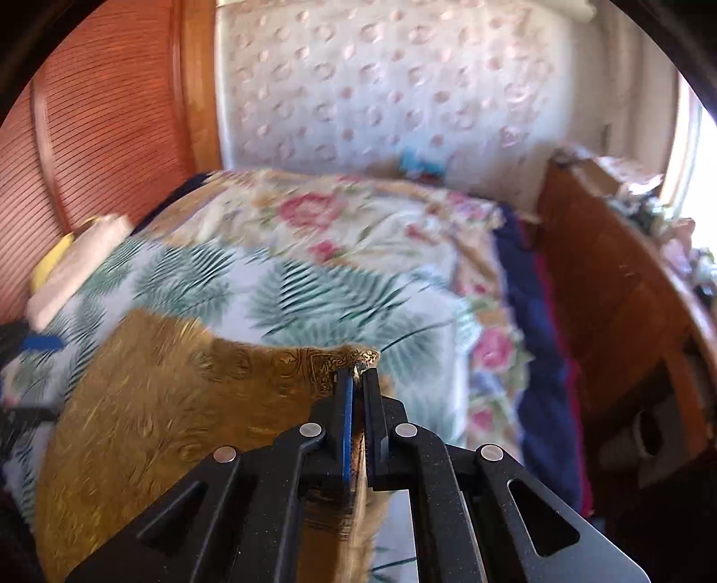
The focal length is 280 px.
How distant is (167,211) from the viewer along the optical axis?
0.899 meters

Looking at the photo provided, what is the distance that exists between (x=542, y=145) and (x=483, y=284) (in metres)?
1.376

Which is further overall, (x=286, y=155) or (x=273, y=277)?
(x=286, y=155)

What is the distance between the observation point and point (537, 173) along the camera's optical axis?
1440 millimetres

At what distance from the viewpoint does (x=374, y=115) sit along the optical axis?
148.0cm

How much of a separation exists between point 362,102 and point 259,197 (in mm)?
1000

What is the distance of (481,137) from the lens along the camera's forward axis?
4.581 feet

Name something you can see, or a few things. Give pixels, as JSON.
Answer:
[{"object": "cloth", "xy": [170, 403]}, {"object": "wooden headboard", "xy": [90, 148]}]

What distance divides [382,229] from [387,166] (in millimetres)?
1044

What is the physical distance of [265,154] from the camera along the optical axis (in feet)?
5.877

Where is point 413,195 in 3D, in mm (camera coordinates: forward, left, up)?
(1111, -234, 474)

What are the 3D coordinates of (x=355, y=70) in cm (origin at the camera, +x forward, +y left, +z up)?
(127.6, 1.5, 145.3)

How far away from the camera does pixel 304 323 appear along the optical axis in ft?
0.987

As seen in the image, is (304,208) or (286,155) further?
(286,155)

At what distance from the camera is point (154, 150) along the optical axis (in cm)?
78.5

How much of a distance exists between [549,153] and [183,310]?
2.043 m

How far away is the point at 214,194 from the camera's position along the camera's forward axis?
1028 millimetres

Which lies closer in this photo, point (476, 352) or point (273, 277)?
point (273, 277)
